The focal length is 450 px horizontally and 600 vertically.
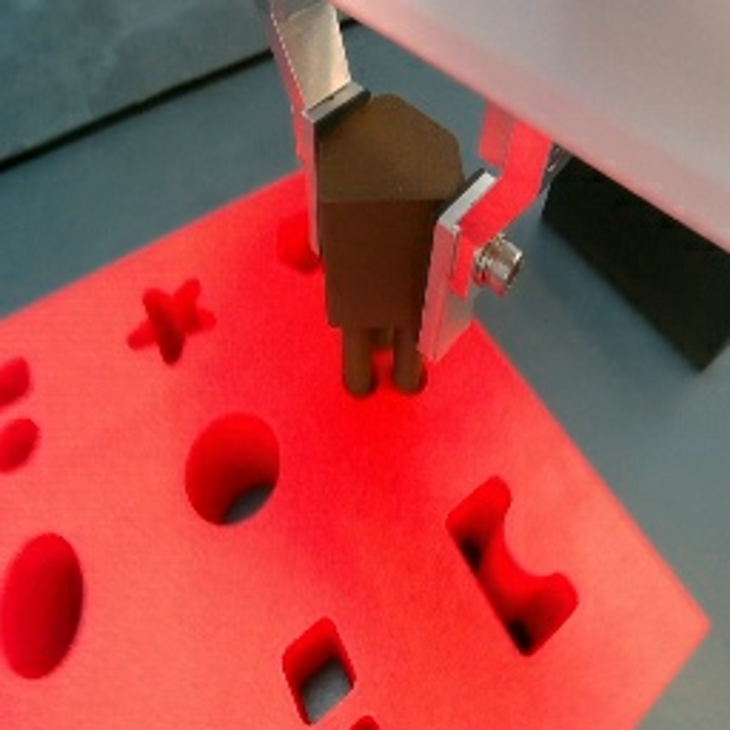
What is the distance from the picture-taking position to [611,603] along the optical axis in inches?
5.63

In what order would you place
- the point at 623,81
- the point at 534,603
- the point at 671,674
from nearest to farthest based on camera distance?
1. the point at 623,81
2. the point at 671,674
3. the point at 534,603

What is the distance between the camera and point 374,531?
15.5 cm

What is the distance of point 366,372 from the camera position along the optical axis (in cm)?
17.2

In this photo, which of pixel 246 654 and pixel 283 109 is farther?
pixel 283 109

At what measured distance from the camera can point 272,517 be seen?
0.157 meters

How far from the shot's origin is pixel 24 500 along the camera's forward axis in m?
0.161

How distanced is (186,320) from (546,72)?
187mm

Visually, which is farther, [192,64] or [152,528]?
[192,64]

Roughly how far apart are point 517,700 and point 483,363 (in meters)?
0.093

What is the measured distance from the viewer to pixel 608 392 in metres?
0.237

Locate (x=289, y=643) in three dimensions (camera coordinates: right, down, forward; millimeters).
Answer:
(-21, 65, 139)

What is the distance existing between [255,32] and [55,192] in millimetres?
194

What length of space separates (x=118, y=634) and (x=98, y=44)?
349mm

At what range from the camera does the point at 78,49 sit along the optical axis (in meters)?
0.340

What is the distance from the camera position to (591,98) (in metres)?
0.064

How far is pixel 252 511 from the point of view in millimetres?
210

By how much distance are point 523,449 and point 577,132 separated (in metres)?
0.116

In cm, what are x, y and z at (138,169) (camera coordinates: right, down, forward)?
(-16.3, -11.1, 33.1)

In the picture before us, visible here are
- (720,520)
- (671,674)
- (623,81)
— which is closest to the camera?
(623,81)

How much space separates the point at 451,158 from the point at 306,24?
4.9 centimetres

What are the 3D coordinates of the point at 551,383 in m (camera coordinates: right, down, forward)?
(0.105, 0.006, 0.240)

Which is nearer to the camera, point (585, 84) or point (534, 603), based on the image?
point (585, 84)
